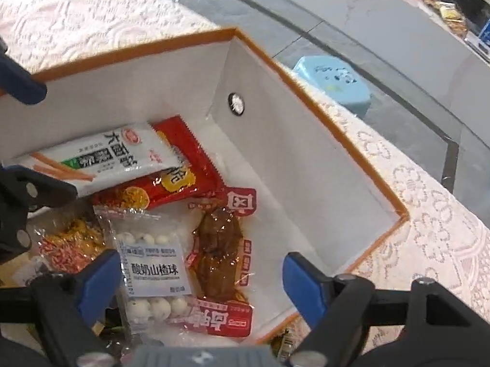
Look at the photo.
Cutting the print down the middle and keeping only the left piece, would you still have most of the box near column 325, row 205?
No
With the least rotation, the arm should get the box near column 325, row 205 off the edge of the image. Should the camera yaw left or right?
Left
